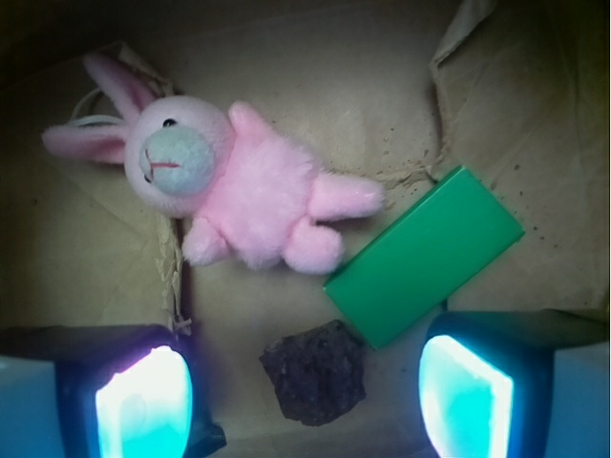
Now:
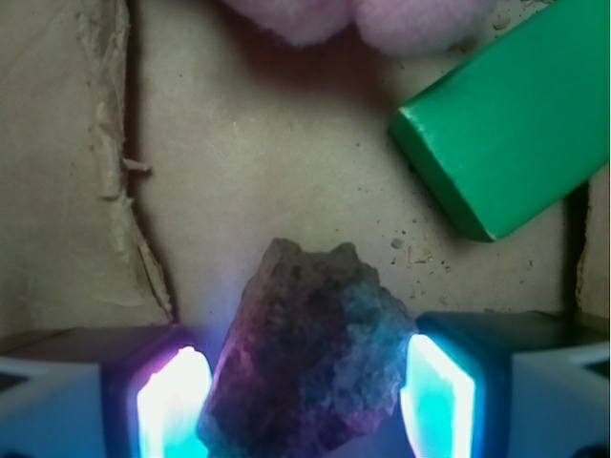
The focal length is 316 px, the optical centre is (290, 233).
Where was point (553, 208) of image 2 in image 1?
[433, 307]
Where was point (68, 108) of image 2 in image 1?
[159, 293]
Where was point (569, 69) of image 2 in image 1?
[408, 257]
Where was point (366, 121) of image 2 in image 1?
[314, 276]
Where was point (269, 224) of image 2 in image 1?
[270, 339]
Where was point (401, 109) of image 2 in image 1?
[322, 287]
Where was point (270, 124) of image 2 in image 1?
[263, 286]
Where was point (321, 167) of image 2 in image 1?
[293, 305]
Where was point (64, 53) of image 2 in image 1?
[150, 265]
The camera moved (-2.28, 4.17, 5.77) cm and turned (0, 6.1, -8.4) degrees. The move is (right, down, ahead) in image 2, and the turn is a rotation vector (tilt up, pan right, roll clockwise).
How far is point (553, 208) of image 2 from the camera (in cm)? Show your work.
In image 1: (433, 307)
Lens distortion: too large to triangulate
Depth: about 6.8 cm
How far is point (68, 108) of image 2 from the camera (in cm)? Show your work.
In image 1: (159, 293)
Lens distortion: too large to triangulate
Depth: about 6.2 cm
